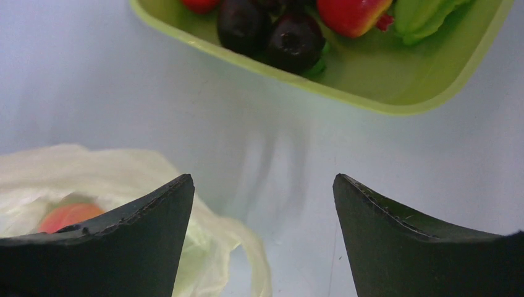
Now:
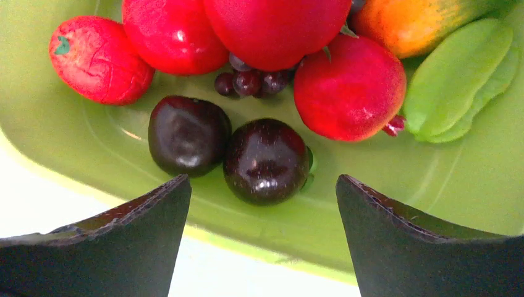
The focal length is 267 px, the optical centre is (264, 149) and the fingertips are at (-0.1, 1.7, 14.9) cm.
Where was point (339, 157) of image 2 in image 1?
[345, 57]
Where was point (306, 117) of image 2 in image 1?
[323, 12]
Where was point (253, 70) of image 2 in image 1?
out of view
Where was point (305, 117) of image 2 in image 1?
[322, 12]
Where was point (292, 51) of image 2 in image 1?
out of view
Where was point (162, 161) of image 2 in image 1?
[223, 32]
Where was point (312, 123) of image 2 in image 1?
[326, 17]
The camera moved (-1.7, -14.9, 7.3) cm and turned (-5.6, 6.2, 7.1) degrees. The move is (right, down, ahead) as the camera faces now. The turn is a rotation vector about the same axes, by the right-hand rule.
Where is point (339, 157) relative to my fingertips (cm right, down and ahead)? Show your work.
In image 1: (345, 57)
Lens distortion: small
Without the rotation = (345, 57) rotated by (5.6, -6.2, -7.1) degrees = (303, 22)
Disparity in y = 22 - 157 = -135 px
Pixels from centre = 22 - 149 = -127 px
Depth = (focal length * move down - pixels from centre * move ahead) / disparity = (267 * (-14.9) - (-127) * 7.3) / (-135) = (-3978.3 - (-927.1)) / (-135) = -3051.2 / (-135) = 22.6 cm
Right of the camera = (x - centre x) * depth / focal length = (339 - 264) * 22.6 / 267 = 6.3 cm
Down from the camera = (y - centre y) * depth / focal length = (157 - 149) * 22.6 / 267 = 0.7 cm
From the fingertips = (right, down, depth) - fingertips = (6.3, 0.7, 22.6) - (-0.1, 1.7, 14.9) = (6.4, -1.0, 7.7) cm
Would the fingertips close on that exact spot? no
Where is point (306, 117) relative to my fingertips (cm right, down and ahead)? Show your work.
In image 1: (323, 12)
Lens distortion: small
Without the rotation = (323, 12) rotated by (5.6, -6.2, -7.1) degrees = (276, -25)
Disparity in y = -25 - 117 = -142 px
Pixels from centre = -25 - 149 = -174 px
Depth = (focal length * move down - pixels from centre * move ahead) / disparity = (267 * (-14.9) - (-174) * 7.3) / (-142) = (-3978.3 - (-1270.2)) / (-142) = -2708.1 / (-142) = 19.1 cm
Right of the camera = (x - centre x) * depth / focal length = (306 - 264) * 19.1 / 267 = 3.0 cm
Down from the camera = (y - centre y) * depth / focal length = (117 - 149) * 19.1 / 267 = -2.3 cm
From the fingertips = (right, down, depth) - fingertips = (3.0, -2.3, 19.1) - (-0.1, 1.7, 14.9) = (3.1, -4.0, 4.2) cm
Would the fingertips close on that exact spot? no
